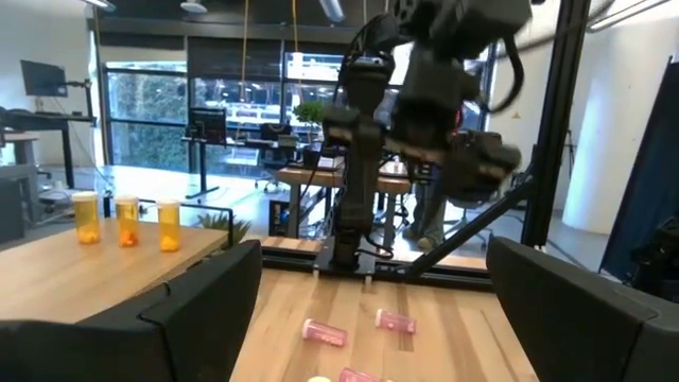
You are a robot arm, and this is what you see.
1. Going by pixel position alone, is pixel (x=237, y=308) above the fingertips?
no
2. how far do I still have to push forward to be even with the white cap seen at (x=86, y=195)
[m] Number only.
0.285
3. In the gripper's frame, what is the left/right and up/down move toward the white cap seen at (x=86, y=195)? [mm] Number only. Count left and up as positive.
+319, -86
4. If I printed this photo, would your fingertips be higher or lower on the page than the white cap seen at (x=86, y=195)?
lower
